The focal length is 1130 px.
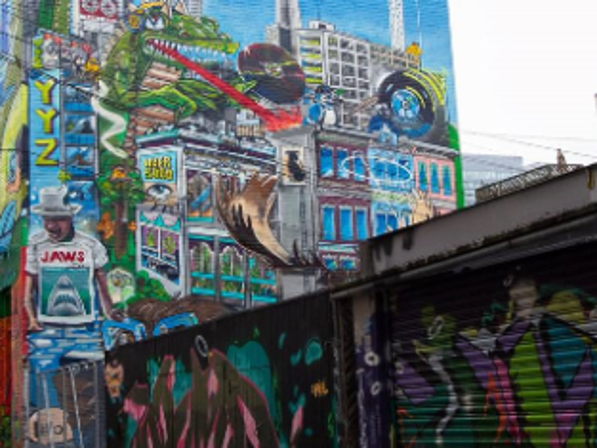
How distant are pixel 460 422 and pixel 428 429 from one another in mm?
438

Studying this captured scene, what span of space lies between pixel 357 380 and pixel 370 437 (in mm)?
474

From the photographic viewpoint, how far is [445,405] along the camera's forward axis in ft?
26.6

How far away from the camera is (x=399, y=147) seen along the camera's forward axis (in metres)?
23.6

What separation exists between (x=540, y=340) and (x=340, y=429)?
8.61 feet

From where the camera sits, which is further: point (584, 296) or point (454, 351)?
point (454, 351)

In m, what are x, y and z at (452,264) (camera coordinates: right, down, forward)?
(1.08, 0.28, 7.95)

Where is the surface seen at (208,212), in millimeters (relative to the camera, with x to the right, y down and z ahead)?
(-1685, -218, 21216)

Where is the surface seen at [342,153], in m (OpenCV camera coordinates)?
(0.89, -1.43, 22.86)

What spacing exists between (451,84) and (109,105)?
26.0ft

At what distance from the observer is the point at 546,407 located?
705 cm

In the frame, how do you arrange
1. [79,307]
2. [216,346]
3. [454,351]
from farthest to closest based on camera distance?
[79,307] > [216,346] > [454,351]

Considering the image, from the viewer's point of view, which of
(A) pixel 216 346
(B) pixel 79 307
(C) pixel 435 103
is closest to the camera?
(A) pixel 216 346

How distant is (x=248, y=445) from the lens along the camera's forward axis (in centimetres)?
1079

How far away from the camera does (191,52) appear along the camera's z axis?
21.8 m

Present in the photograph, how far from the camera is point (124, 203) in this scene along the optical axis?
2050 centimetres

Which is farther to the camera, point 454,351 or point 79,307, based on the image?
point 79,307

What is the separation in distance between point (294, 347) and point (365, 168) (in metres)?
13.3

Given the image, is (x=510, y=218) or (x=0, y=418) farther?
(x=0, y=418)

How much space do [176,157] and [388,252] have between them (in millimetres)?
12613

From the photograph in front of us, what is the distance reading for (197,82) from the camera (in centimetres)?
2162

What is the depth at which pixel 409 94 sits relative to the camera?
24.0 meters

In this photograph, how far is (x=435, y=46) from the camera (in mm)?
24608
